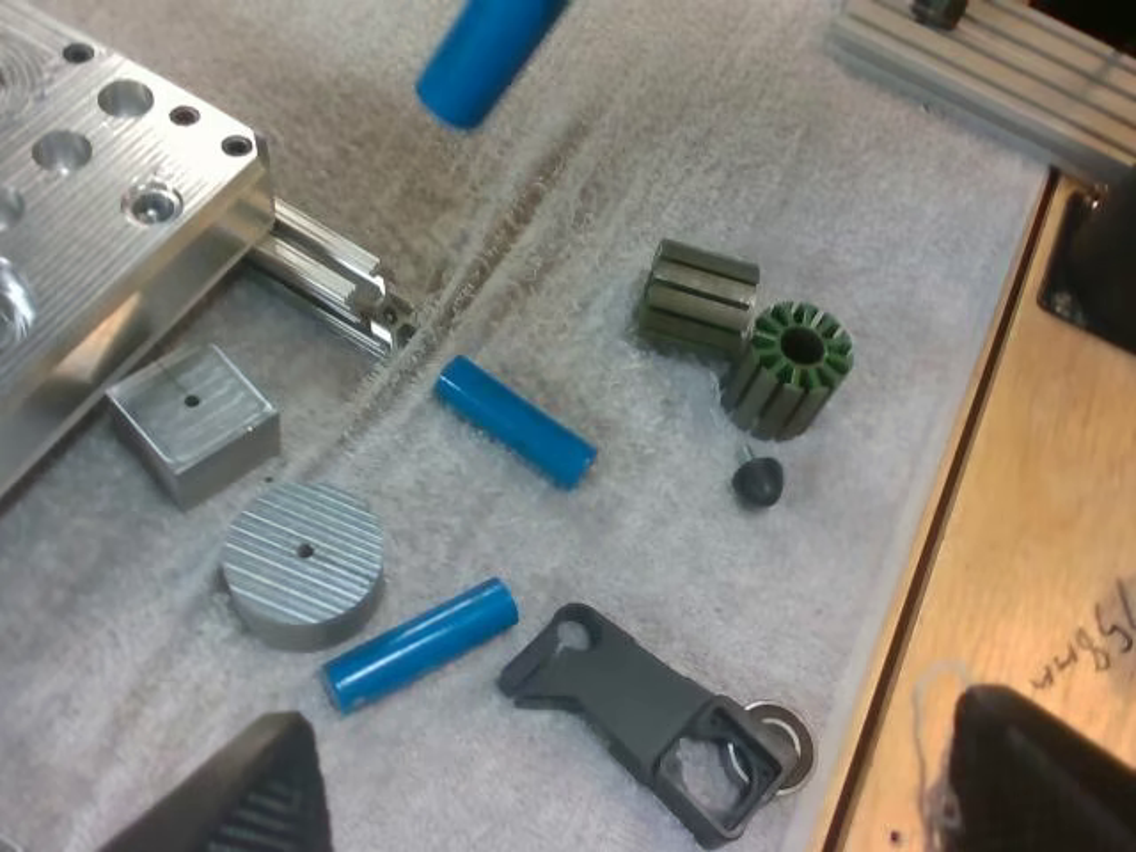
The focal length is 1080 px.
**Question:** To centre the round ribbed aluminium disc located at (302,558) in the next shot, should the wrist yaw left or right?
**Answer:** Left.

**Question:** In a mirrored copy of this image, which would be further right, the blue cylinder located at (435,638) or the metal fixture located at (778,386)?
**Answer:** The blue cylinder.

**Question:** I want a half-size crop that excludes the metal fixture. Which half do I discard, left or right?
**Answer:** Right.

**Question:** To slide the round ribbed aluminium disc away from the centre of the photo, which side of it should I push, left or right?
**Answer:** Right.

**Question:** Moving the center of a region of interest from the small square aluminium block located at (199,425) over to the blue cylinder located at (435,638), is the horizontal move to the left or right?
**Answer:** Right.

